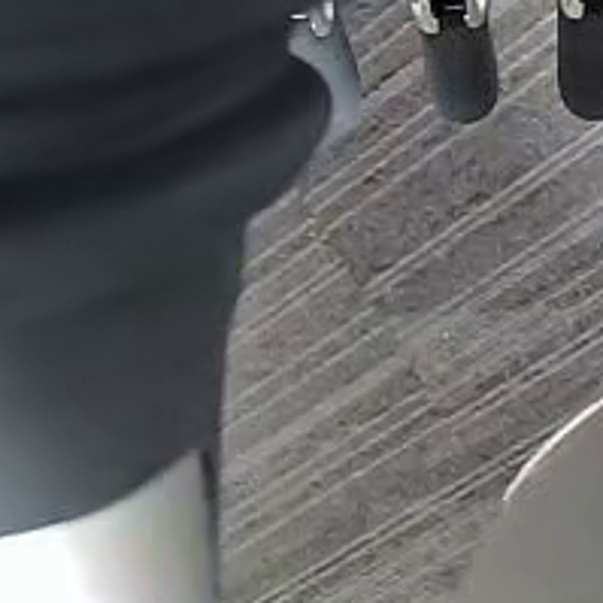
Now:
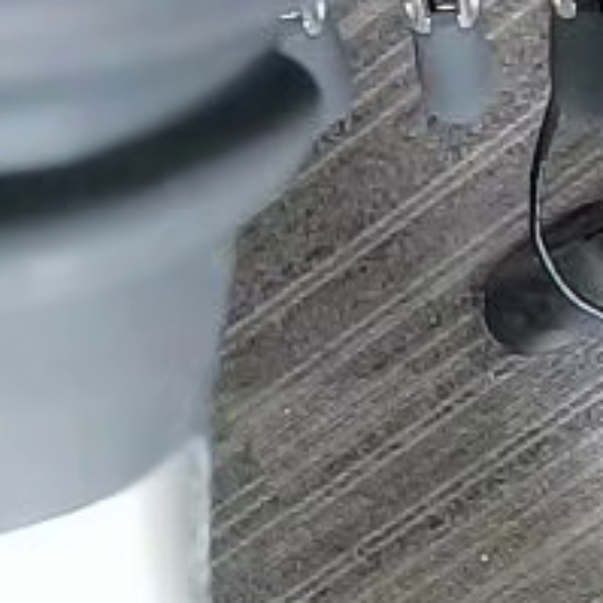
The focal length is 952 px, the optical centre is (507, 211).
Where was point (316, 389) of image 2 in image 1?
[470, 318]
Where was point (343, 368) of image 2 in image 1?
[493, 301]
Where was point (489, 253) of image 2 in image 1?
out of view
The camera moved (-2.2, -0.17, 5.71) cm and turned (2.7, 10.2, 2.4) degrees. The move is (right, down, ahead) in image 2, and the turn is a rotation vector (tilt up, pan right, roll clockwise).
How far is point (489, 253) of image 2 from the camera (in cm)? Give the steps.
In image 1: out of view, so can't triangulate
Depth ≈ 58.2 cm
